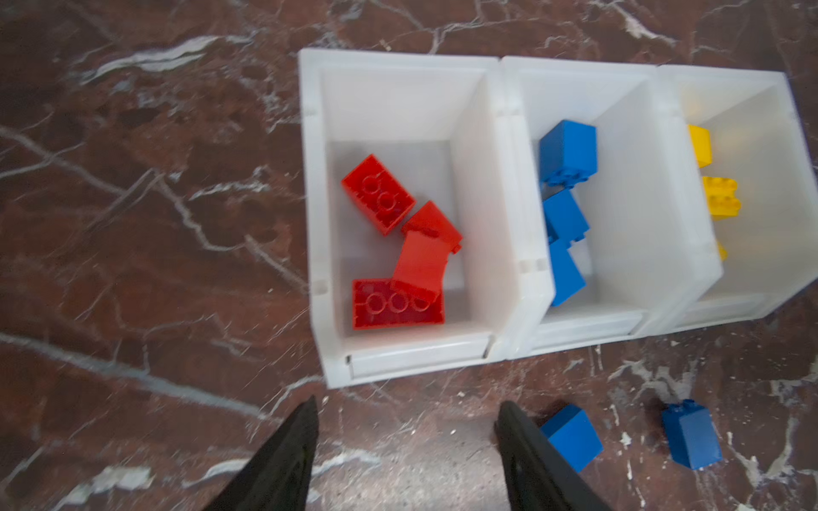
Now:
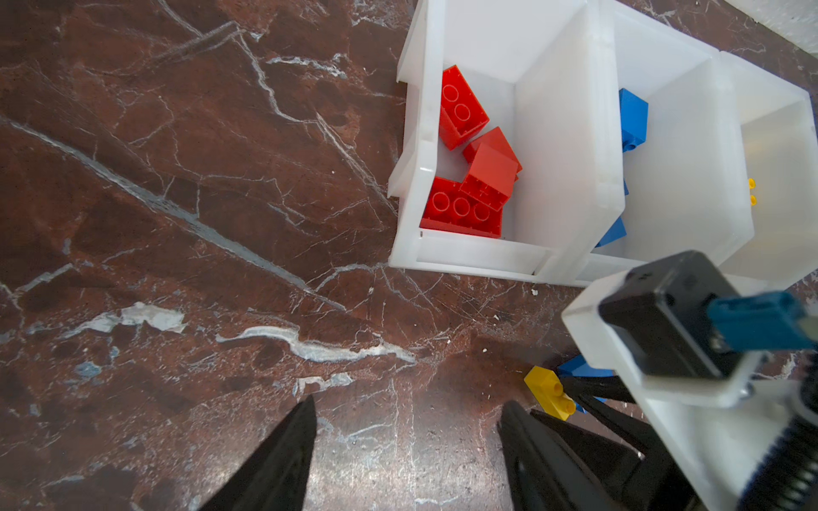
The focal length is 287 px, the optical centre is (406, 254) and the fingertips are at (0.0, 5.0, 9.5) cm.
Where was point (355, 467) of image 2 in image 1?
out of view
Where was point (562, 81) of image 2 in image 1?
[479, 151]
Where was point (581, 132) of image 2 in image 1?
[499, 213]
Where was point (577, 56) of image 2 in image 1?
[486, 128]
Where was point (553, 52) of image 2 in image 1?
[468, 116]
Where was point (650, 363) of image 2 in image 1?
out of view
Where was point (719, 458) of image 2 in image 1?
out of view
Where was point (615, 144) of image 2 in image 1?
[536, 224]
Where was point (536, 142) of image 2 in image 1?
[473, 205]
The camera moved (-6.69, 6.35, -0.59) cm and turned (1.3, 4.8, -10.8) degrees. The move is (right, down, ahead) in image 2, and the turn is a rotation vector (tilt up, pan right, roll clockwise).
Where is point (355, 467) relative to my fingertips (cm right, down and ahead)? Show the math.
In image 1: out of view, so can't triangulate
Depth by eye ≈ 18.3 cm
Right of the camera ≈ -3.3 cm
Down from the camera ≈ 12.8 cm
Offset = (right, down, depth) − fingertips = (-3.3, 12.8, 18.3) − (0.0, 5.0, 9.5) = (-3.3, 7.8, 8.8) cm
If I closed now, would that point be between the fingertips? no
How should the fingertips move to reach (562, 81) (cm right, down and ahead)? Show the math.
In image 1: (479, 151)
Lens distortion: small
With the camera's turn undone = (479, 151) rotated by (-1.3, -4.8, 10.8) degrees = (470, 173)
Parallax in x = 470 − 562 = -92 px
Pixels from centre = 470 − 406 = 64 px
Depth = (focal length × move right − pixels from centre × move ahead) ÷ parallax = (287 × (-6.69) − 64 × (-0.59)) ÷ (-92) = (-1920.03 − (-37.76)) ÷ (-92) = -1882.27 ÷ (-92) = 20.5 cm
Right of the camera ≈ 11.2 cm
Down from the camera ≈ -11.6 cm
Offset = (right, down, depth) − fingertips = (11.2, -11.6, 20.5) − (0.0, 5.0, 9.5) = (11.2, -16.6, 11.0) cm
If I closed now, would that point be between the fingertips? no
